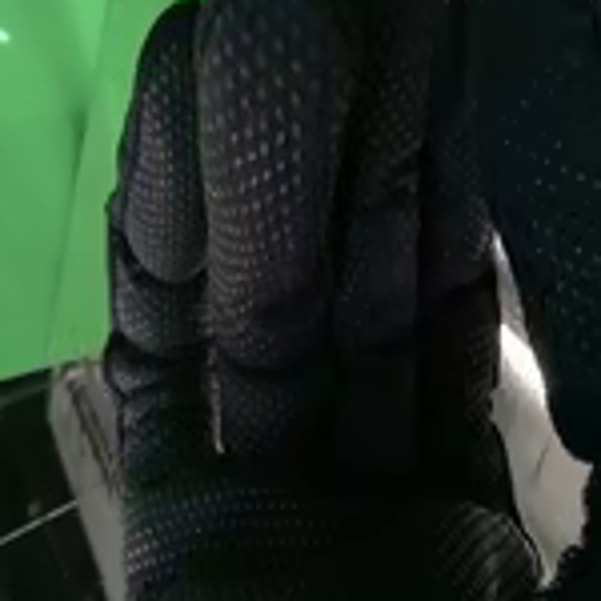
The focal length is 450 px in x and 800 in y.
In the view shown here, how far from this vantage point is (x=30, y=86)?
1013mm

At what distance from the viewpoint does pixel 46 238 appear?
3.789 ft

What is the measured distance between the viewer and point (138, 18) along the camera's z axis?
1125 mm

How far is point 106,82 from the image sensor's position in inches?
43.94

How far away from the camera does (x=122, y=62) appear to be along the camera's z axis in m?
1.129

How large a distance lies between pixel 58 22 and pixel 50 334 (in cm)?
48.7

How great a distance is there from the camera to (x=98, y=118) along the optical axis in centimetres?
113.1

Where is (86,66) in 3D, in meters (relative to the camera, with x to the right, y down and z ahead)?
(-0.520, -0.321, 1.087)

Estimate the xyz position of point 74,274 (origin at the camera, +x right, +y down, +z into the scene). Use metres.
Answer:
(-0.608, -0.041, 1.222)

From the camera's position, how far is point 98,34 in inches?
42.58

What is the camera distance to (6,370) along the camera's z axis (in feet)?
3.900

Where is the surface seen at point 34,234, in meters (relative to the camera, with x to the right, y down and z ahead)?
(-0.662, -0.093, 1.127)

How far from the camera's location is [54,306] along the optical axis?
1.222 m
